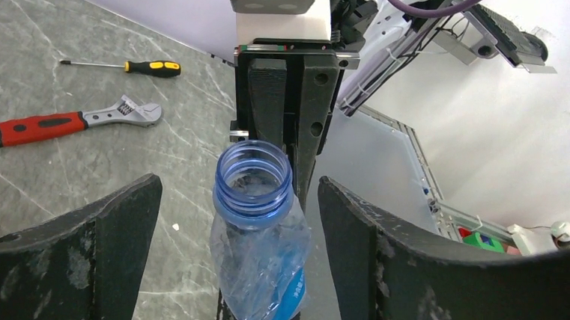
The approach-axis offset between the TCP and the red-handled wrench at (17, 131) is 7.4 inches.
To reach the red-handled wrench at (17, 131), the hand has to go left.
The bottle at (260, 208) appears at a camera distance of 5.0 inches.
